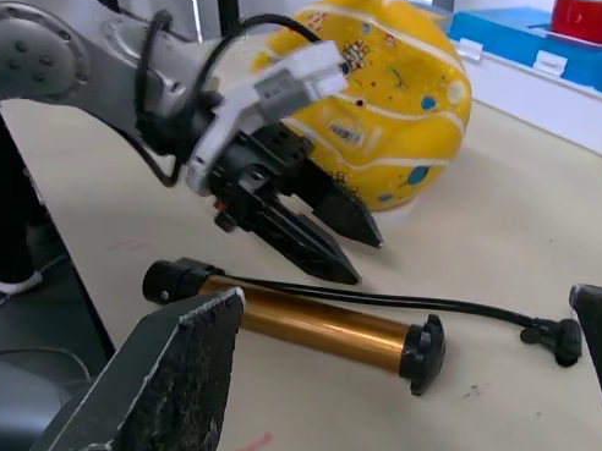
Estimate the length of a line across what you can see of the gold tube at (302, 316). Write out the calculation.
Actual size: about 2.6 cm
Edge pixels: (296, 342), (307, 300)
Size in the image = sqrt((307 - 296)^2 + (342 - 300)^2) = 43 px
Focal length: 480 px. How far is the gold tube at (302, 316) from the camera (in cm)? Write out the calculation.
Depth = focal length * actual size / size in the image = 480 * 2.6 / 43 = 29.0 cm
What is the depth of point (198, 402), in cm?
7.7
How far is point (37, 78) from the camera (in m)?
0.25
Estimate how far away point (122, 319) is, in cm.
29.9
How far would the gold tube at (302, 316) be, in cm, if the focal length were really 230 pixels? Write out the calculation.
Depth = focal length * actual size / size in the image = 230 * 2.6 / 43 = 13.9 cm
